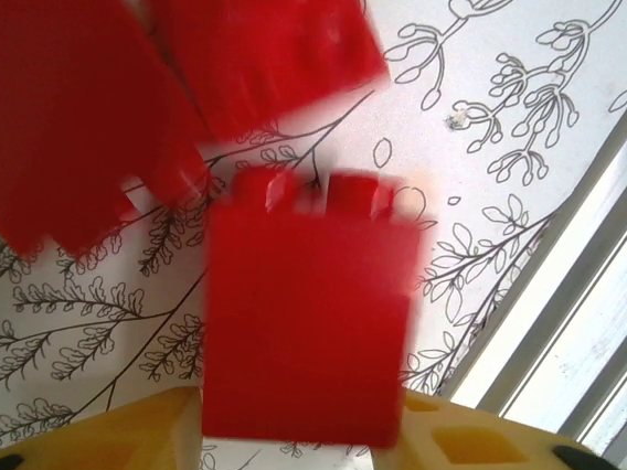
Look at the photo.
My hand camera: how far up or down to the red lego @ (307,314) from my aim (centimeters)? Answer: up by 2.9
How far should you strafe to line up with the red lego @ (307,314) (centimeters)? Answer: right by 0.3
